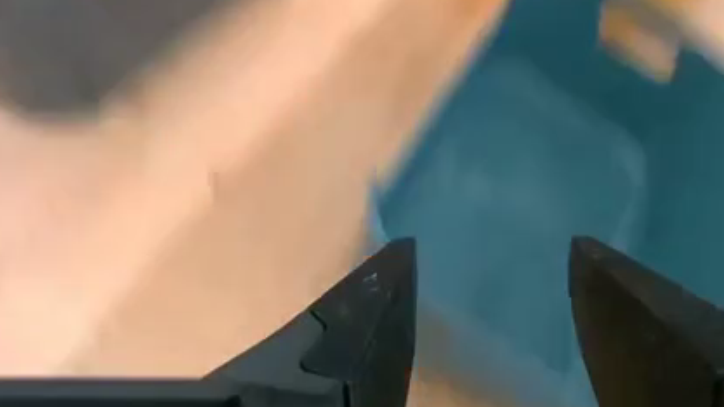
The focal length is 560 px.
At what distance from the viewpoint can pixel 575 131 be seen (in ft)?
1.038

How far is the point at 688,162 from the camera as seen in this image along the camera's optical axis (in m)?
0.283

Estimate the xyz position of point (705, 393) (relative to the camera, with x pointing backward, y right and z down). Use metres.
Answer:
(-0.057, 0.037, 0.021)

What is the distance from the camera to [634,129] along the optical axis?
0.309 m

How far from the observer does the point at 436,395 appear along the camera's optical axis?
23.4 centimetres

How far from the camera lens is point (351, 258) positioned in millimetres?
248

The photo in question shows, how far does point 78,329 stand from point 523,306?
6.90 inches

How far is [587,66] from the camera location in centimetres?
29.6

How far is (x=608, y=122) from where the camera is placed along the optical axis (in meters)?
0.315

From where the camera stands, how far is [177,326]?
0.213 m

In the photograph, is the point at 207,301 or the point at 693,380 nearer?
the point at 693,380

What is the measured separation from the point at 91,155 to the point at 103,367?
0.082m

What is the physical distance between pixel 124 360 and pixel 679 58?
11.12 inches

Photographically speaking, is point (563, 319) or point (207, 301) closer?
point (207, 301)

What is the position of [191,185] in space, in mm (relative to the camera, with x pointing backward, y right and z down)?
(-240, -68, -8)

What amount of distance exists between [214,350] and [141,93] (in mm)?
115

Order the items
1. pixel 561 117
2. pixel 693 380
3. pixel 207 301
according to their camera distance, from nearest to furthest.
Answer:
1. pixel 693 380
2. pixel 207 301
3. pixel 561 117

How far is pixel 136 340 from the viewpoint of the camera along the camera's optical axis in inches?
8.18

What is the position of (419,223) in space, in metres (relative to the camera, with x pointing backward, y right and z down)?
(-0.264, 0.027, 0.009)

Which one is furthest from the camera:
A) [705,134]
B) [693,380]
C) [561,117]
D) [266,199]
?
[561,117]

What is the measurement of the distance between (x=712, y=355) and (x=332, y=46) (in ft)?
0.863

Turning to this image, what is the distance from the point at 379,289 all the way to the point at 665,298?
0.131 feet
